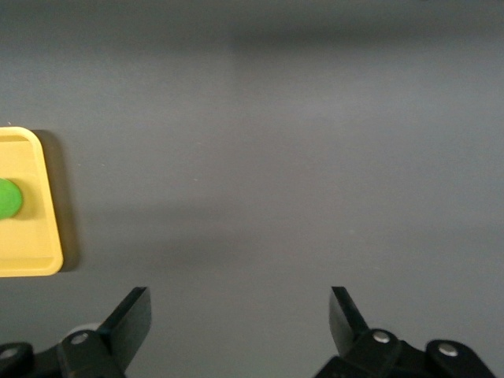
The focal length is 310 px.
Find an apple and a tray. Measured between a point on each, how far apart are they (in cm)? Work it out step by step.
Apple: at (8, 198), depth ≈ 51.6 cm
Tray: at (41, 240), depth ≈ 56.4 cm
Difference across the image ≈ 8.3 cm
Depth difference = 56.4 - 51.6 = 4.8 cm
Straight-line distance = √(difference across the image² + depth difference²) = √(8.3² + 4.8²) = 9.6 cm
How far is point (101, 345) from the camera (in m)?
0.102
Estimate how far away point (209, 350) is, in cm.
60.3
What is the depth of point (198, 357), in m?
0.607
